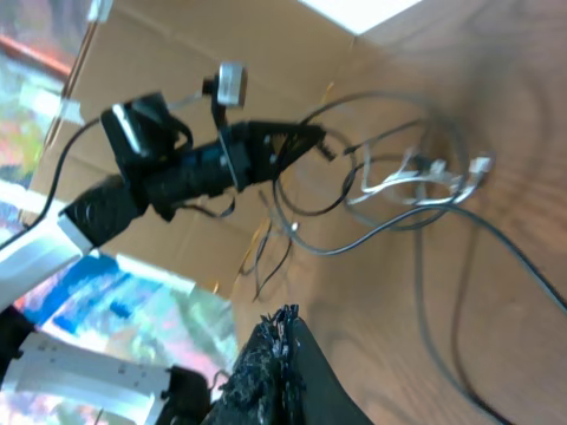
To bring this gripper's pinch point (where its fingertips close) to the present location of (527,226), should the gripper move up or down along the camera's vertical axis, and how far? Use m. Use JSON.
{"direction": "up", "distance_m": 0.023}

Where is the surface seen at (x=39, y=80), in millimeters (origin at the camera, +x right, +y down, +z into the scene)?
(-601, -324, 907)

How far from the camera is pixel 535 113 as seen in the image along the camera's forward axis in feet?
1.188

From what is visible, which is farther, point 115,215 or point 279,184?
point 279,184

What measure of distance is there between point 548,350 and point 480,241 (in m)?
0.114

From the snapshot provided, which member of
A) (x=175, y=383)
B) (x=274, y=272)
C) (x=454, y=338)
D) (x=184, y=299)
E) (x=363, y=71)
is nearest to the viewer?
(x=454, y=338)

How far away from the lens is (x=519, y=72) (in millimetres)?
404

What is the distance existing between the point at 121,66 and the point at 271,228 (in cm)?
55.0

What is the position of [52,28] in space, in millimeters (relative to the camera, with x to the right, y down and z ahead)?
(-556, -442, 887)

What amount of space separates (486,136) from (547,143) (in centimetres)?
7.7

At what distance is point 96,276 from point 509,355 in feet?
3.338

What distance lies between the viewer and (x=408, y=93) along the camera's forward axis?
609 millimetres

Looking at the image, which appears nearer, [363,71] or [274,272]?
[274,272]

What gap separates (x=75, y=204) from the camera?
0.392m

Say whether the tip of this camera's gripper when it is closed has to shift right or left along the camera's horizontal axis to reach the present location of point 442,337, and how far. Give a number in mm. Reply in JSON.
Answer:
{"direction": "right", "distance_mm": 148}

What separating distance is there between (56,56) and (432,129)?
2.924 feet

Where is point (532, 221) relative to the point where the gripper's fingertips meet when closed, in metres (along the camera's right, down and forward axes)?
(0.206, -0.027, 0.224)

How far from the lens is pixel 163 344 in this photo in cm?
112.1

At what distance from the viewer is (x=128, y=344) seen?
109.8 cm

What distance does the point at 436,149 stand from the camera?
18.90 inches

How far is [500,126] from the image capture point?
39.6cm

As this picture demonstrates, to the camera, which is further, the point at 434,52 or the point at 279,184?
the point at 279,184

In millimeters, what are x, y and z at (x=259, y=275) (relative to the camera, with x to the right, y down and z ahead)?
(-59, 151, 918)

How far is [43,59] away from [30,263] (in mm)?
728

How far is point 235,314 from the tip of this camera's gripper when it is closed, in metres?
0.919

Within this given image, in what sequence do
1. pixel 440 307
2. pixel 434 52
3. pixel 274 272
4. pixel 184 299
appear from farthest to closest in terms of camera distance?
pixel 184 299 > pixel 274 272 > pixel 434 52 > pixel 440 307

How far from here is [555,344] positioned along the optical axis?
26.5 centimetres
